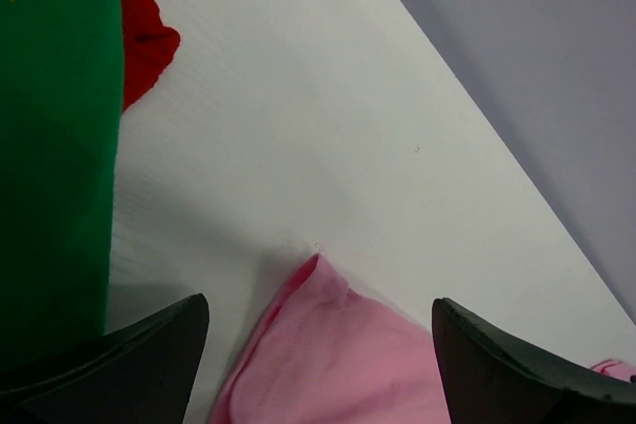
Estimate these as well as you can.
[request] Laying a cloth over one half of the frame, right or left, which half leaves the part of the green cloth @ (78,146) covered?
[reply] left
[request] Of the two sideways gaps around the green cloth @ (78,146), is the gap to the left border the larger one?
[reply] no
